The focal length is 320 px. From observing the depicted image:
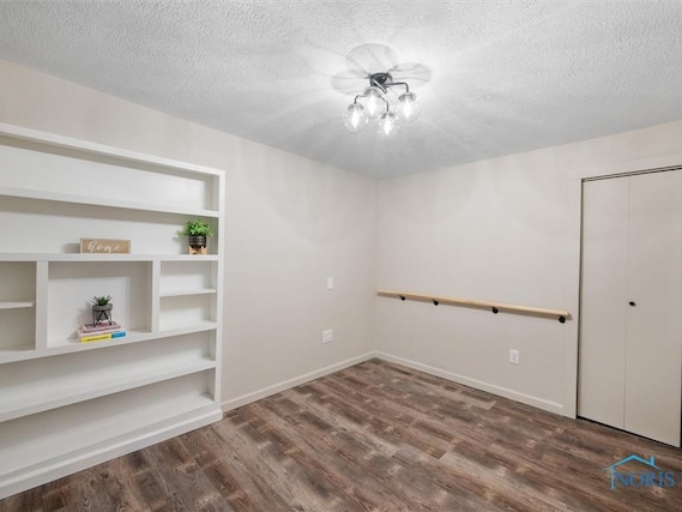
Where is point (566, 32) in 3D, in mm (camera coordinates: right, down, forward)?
(986, -973, 1339)

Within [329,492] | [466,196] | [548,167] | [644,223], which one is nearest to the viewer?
[329,492]

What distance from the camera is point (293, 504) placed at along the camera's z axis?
172 centimetres

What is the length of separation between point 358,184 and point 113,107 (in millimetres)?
2414

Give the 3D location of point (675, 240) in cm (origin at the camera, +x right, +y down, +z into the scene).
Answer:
(238, -11, 215)

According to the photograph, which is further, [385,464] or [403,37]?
[385,464]

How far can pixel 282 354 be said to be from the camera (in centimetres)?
312

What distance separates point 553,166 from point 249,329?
120 inches

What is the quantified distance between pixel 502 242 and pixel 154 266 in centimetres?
295

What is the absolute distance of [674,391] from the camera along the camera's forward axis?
215 cm

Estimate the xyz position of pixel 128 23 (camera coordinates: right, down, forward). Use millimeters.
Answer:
(-944, -1039, 1454)

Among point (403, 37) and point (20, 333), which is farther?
point (20, 333)

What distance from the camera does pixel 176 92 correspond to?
6.74ft

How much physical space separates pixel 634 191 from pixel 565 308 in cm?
105

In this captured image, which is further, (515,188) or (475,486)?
(515,188)

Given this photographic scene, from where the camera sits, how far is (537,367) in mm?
2775

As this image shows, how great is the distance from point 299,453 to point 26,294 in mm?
1900

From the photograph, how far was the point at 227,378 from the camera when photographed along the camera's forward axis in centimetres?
272

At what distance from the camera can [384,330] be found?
13.1ft

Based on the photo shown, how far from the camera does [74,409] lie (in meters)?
2.07

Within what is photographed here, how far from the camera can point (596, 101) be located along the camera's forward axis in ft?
6.25

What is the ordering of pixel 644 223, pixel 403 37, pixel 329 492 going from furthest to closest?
1. pixel 644 223
2. pixel 329 492
3. pixel 403 37

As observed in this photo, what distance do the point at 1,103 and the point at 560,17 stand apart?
282 cm
